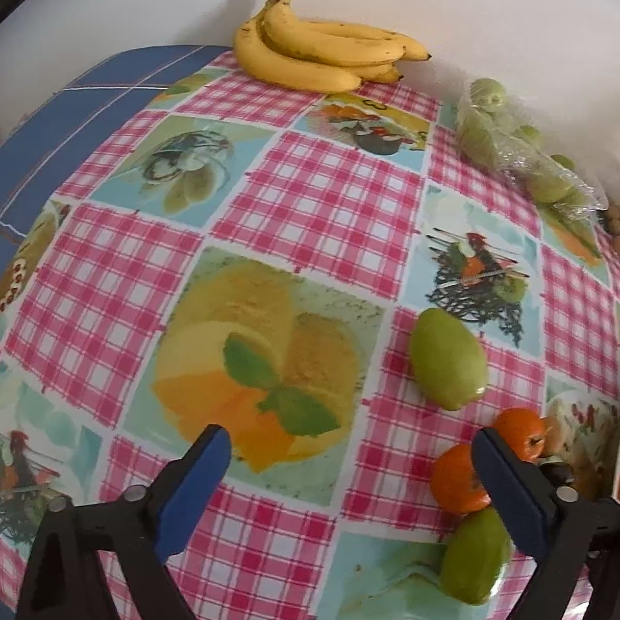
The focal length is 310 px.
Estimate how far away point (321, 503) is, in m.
0.140
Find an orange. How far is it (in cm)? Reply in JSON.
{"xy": [455, 486], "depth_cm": 13.2}
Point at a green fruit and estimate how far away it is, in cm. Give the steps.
Position in the image: (447, 357)
Edges: (414, 377), (476, 338)
Size in pixels = sqrt((476 - 414)^2 + (377 - 338)^2) = 73 px
Physical size ≈ 3.8 cm
Distance = focal length * physical size / size in pixels = 310 * 3.8 / 73 = 16.1 cm
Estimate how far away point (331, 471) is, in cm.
14.8
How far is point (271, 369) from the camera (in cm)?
15.8
